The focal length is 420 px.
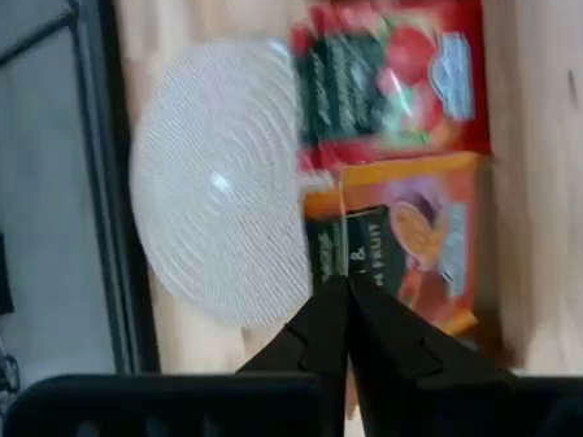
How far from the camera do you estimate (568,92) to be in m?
0.181

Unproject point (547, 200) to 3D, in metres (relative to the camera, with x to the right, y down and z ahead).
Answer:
(0.118, -0.008, 0.188)

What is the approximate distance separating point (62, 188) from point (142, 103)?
1.830 m

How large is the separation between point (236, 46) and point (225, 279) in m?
0.155

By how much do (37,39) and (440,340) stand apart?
240.5cm

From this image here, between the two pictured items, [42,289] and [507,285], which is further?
[42,289]

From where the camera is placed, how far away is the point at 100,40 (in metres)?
0.345

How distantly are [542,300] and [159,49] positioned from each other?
0.308 metres

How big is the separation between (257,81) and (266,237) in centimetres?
9.9

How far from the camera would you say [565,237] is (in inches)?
7.27

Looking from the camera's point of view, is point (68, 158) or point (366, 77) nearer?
point (366, 77)

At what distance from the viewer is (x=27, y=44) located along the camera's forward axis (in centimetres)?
204.1

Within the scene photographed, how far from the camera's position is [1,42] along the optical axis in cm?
216.4

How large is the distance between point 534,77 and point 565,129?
0.091ft

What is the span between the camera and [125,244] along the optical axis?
0.341 m

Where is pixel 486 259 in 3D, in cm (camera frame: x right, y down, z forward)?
(9.6, 2.0, 20.2)

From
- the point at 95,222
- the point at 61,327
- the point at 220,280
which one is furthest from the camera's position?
the point at 61,327

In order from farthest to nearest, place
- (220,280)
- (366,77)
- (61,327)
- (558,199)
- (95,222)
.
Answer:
(61,327)
(95,222)
(220,280)
(558,199)
(366,77)

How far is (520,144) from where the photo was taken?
19.3cm

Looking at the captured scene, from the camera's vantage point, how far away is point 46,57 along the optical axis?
1947mm

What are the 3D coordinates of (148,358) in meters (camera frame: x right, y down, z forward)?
(-0.115, 0.114, 0.345)

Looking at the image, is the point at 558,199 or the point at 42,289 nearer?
the point at 558,199

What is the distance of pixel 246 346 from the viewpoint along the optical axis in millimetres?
297
